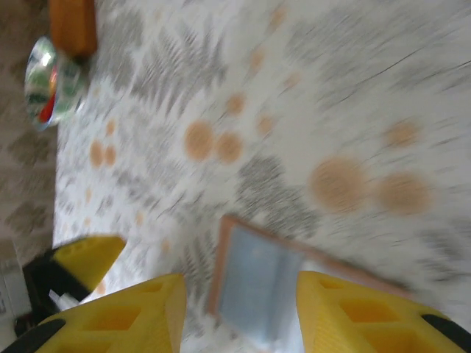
### Should the hand be moved left or right to match up with the card holder at (268, 283)?
[A] right [B] left
A

### Along the gripper's pointing direction, how far is the fingertip plane from the card holder at (268, 283)?
[A] 11.5 centimeters [B] 19.1 centimeters
A

